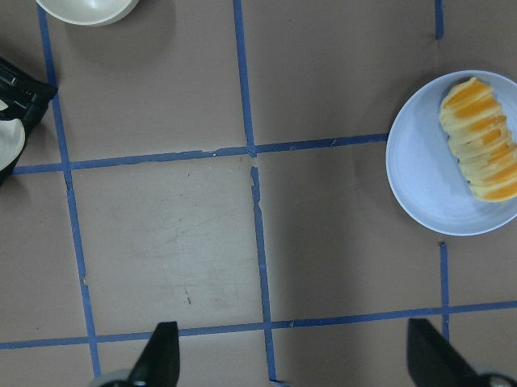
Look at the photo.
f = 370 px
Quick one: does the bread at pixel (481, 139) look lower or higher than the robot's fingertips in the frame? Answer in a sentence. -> In the frame, the bread at pixel (481, 139) appears higher than the robot's fingertips.
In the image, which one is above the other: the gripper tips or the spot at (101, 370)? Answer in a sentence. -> The gripper tips appear above the spot at (101, 370) in the image.
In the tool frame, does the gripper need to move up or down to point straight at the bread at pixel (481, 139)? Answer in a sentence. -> In the gripper's own frame, pointing straight at the bread at pixel (481, 139) requires the gripper to move up.
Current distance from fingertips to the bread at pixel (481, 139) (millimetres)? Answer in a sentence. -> The Euclidean distance from the gripper fingertips to the bread at pixel (481, 139) is 380 mm.
